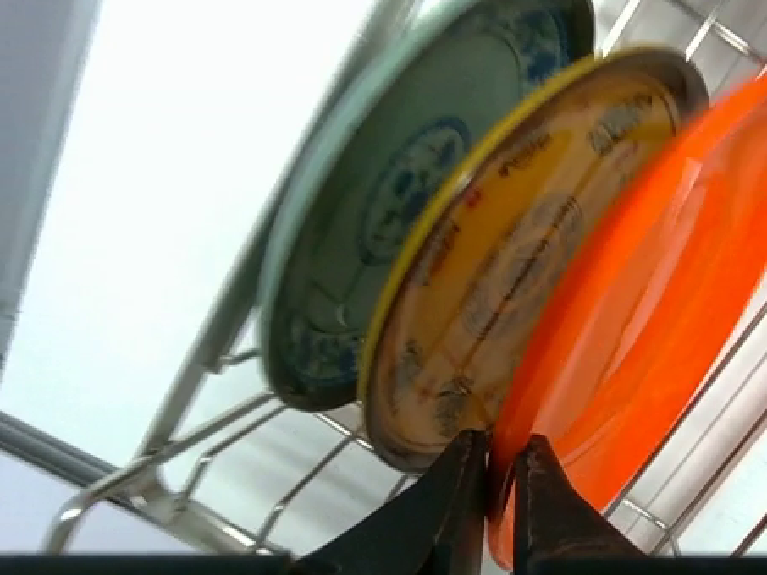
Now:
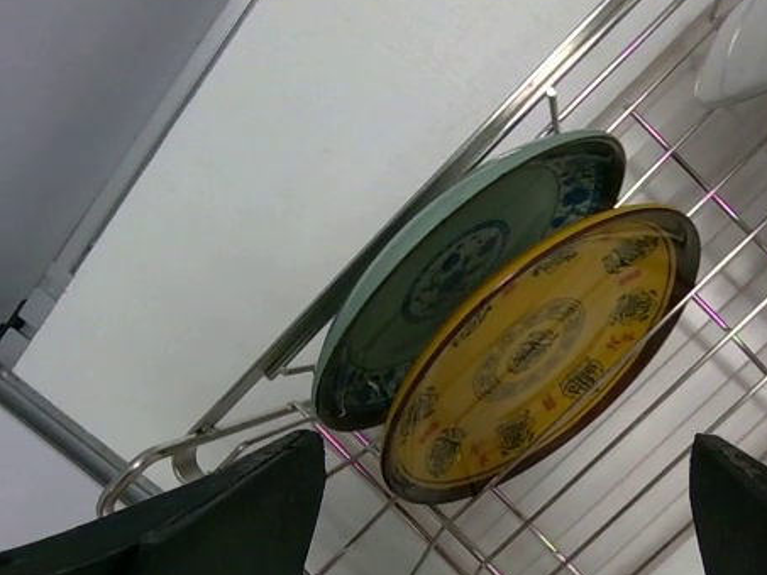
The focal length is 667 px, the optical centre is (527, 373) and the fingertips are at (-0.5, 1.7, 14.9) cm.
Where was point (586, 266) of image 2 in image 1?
[569, 150]
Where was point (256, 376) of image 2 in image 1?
[197, 372]
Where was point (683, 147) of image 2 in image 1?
out of view
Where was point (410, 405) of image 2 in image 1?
[385, 370]
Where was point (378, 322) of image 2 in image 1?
[339, 275]
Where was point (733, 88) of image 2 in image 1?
out of view
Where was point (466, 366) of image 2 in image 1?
[453, 304]
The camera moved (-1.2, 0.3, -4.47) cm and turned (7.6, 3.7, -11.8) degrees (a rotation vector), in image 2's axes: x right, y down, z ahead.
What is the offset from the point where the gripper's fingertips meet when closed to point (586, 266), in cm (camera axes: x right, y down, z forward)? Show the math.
Same point in image 1: (569, 150)
Lens distortion: small
With the camera's turn undone = (569, 150) rotated by (-7.6, -3.7, 11.8) degrees = (560, 253)
Disparity in x = 560 − 586 = -26 px
Pixels from centre = 560 − 527 = 33 px
Depth = (focal length × move right − pixels from centre × move ahead) / disparity = (667 × (-1.2) − 33 × (-4.47)) / (-26) = (-800.4 − (-147.51)) / (-26) = -652.89 / (-26) = 25.1 cm
Right of the camera = (x − centre x) × depth / focal length = (586 − 527) × 25.1 / 667 = 2.2 cm
Down from the camera = (y − centre y) × depth / focal length = (266 − 373) × 25.1 / 667 = -4.0 cm
From the fingertips = (right, down, depth) − fingertips = (2.2, -4.0, 25.1) − (-0.5, 1.7, 14.9) = (2.7, -5.7, 10.2) cm
Between the fingers? no
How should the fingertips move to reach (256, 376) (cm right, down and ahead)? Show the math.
Same point in image 1: (197, 372)
Lens distortion: small
With the camera's turn undone = (197, 372) rotated by (-7.6, -3.7, 11.8) degrees = (139, 387)
Disparity in x = 139 − 256 = -117 px
Pixels from centre = 139 − 527 = -388 px
Depth = (focal length × move right − pixels from centre × move ahead) / disparity = (667 × (-1.2) − (-388) × (-4.47)) / (-117) = (-800.4 − 1734.36) / (-117) = -2534.76 / (-117) = 21.7 cm
Right of the camera = (x − centre x) × depth / focal length = (256 − 527) × 21.7 / 667 = -8.8 cm
Down from the camera = (y − centre y) × depth / focal length = (376 − 373) × 21.7 / 667 = 0.1 cm
From the fingertips = (right, down, depth) − fingertips = (-8.8, 0.1, 21.7) − (-0.5, 1.7, 14.9) = (-8.3, -1.6, 6.8) cm
Between the fingers? no
